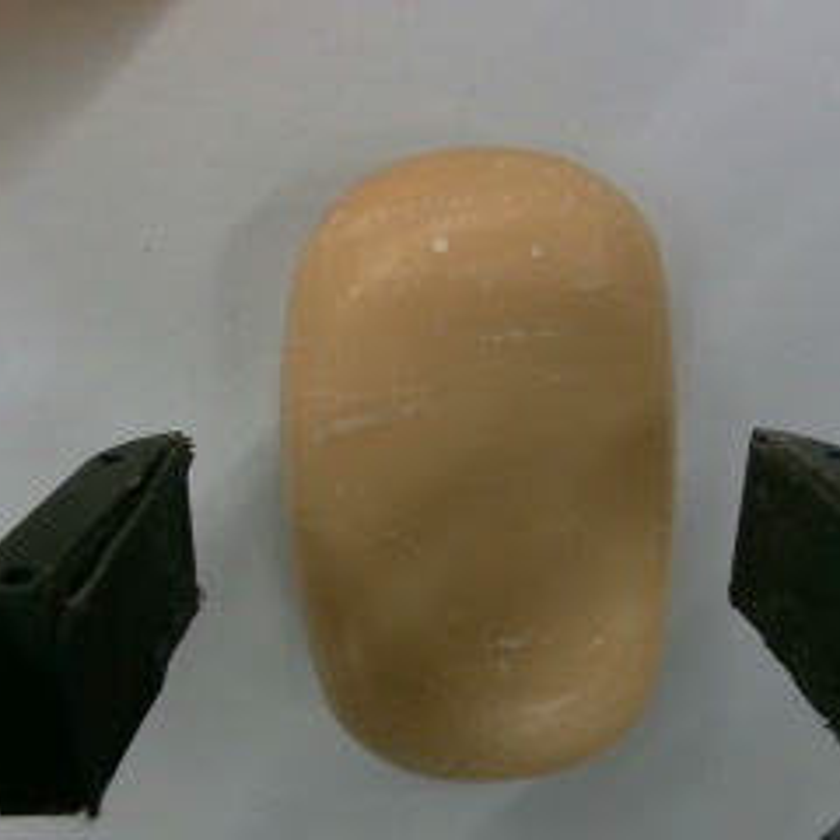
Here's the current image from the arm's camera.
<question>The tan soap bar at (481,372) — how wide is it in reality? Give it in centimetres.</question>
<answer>That'd be about 4.4 cm.</answer>
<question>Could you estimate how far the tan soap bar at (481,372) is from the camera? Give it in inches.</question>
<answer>Roughly 3.3 in from the viewpoint.</answer>
